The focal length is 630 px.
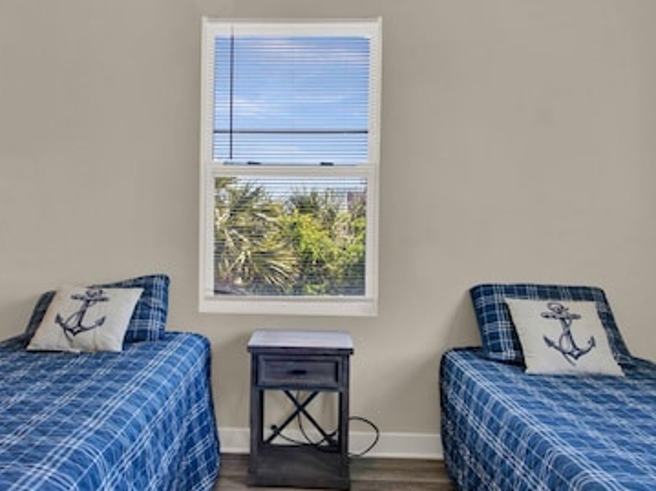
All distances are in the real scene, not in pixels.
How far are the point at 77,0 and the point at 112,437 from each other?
2.36m

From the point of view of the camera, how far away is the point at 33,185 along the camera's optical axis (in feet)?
9.98

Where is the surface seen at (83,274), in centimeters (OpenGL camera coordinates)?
(-122, -15, -305)

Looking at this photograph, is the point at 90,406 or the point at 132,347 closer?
the point at 90,406

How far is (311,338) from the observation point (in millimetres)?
2868

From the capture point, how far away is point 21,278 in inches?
120

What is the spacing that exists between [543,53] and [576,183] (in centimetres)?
65

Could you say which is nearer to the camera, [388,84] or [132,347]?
[132,347]

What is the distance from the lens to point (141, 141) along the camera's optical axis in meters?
3.07

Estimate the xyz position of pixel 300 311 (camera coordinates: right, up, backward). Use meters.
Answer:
(-0.14, -0.33, -3.14)

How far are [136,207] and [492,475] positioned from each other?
2001mm

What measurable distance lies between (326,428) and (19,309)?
1.64m

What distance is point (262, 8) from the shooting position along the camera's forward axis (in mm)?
3099

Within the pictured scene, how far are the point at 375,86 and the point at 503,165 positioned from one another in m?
0.74

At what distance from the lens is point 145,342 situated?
275 centimetres

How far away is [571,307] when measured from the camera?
115 inches

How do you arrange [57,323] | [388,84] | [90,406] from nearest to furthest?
[90,406]
[57,323]
[388,84]

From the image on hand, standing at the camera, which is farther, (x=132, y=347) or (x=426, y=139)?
(x=426, y=139)

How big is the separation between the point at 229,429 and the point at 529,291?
1.60 metres

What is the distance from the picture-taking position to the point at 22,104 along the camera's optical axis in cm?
304

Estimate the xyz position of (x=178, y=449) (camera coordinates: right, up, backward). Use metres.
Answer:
(-0.53, -0.72, -2.20)

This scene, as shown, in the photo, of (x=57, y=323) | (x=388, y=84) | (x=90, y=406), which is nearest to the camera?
(x=90, y=406)

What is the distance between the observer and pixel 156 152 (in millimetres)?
3073
